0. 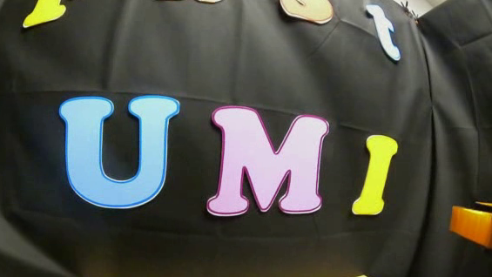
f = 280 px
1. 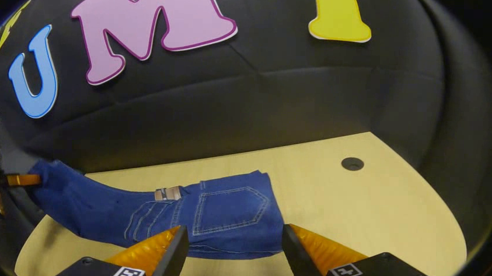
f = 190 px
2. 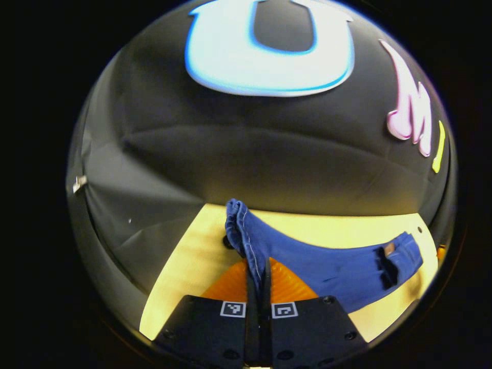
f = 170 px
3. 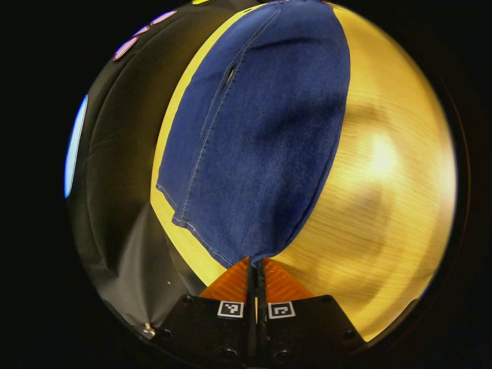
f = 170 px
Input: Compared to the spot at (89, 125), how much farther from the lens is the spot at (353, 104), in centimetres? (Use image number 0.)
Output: About 24 cm
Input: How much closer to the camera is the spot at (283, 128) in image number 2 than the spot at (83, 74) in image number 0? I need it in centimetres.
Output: 30 cm
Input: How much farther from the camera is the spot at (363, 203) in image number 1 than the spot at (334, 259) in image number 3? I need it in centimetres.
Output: 18 cm
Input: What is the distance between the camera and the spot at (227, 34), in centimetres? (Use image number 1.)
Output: About 32 cm
